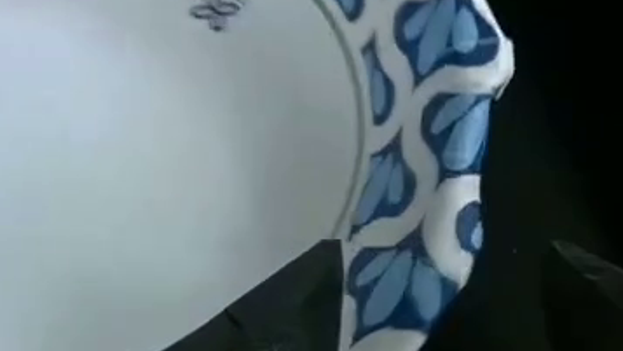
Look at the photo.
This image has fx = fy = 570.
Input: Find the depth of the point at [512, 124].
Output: 0.167 metres, roughly.
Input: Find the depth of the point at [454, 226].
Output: 0.112 metres, roughly.
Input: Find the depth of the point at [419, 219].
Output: 0.119 metres, roughly.
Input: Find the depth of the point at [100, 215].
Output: 0.158 metres, roughly.
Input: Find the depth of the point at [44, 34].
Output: 0.168 metres, roughly.
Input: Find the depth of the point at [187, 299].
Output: 0.153 metres, roughly.
